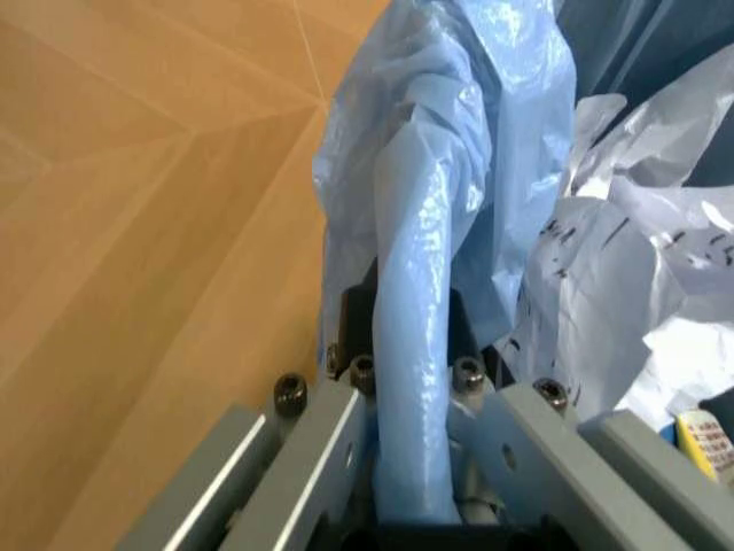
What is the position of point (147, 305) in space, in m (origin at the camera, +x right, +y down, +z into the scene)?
(-0.273, 0.024, 0.463)

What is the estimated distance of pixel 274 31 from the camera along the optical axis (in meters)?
0.67

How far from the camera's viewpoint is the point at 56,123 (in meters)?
0.55

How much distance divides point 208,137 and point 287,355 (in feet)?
0.97

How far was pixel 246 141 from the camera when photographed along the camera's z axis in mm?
569

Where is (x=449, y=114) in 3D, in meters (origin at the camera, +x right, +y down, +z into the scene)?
(0.021, -0.032, 0.095)

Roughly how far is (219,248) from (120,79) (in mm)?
303

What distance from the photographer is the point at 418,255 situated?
0.09m

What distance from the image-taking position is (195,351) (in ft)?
1.47

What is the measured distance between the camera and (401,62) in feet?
0.36

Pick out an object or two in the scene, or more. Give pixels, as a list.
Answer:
- liner (419, 344)

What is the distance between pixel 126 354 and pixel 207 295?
0.335 ft

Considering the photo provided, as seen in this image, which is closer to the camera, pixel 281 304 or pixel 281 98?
pixel 281 304

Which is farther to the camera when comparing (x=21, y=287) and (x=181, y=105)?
(x=181, y=105)

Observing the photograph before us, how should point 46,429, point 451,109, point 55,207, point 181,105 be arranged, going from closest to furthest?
point 451,109, point 46,429, point 55,207, point 181,105

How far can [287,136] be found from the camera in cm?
58.0

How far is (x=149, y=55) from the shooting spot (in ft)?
2.03
